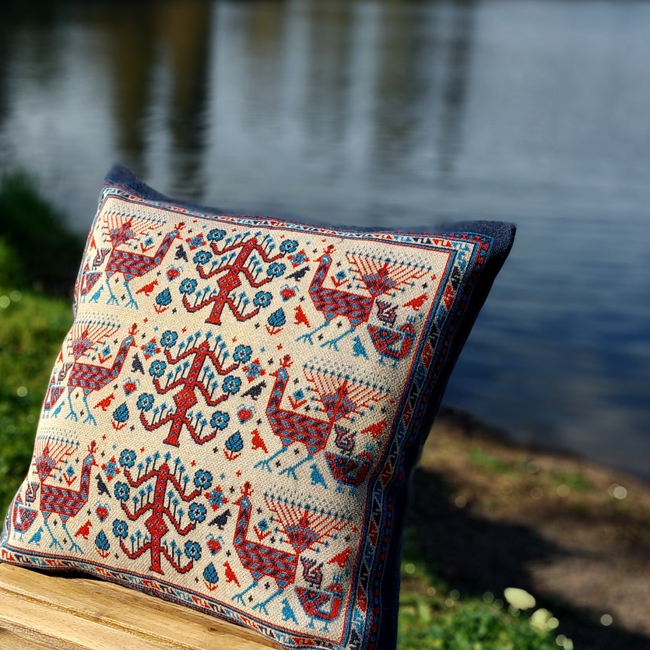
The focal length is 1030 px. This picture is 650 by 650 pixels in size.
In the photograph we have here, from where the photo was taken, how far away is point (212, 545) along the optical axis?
7.22 feet

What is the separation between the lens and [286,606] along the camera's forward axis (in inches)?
83.8

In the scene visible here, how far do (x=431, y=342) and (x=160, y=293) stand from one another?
0.64 meters

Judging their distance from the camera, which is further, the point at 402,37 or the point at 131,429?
the point at 402,37

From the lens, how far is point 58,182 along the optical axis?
14.3 metres

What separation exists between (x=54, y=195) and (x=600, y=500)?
8.51 m

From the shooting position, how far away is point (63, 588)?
233 centimetres

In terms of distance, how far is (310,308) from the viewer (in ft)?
7.37

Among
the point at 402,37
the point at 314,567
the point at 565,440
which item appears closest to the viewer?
the point at 314,567

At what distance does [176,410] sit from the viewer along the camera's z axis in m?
2.28

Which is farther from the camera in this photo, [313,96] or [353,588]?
[313,96]

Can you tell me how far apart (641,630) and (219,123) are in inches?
672

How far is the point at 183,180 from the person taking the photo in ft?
50.9

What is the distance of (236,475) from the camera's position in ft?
7.24

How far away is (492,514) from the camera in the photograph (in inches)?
239

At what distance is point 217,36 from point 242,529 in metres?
38.8

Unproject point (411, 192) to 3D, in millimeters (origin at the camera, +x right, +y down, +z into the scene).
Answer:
(1319, -2020, 16160)

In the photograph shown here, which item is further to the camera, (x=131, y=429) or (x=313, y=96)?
(x=313, y=96)

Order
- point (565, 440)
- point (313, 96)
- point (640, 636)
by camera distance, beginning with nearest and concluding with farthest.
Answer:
1. point (640, 636)
2. point (565, 440)
3. point (313, 96)

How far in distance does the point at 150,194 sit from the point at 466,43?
134 ft

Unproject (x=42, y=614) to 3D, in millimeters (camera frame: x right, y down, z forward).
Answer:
(-626, 640, 2205)

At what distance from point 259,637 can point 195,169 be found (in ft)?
48.1

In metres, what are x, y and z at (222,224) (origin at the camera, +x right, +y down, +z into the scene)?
(-0.24, -0.23, 2.44)
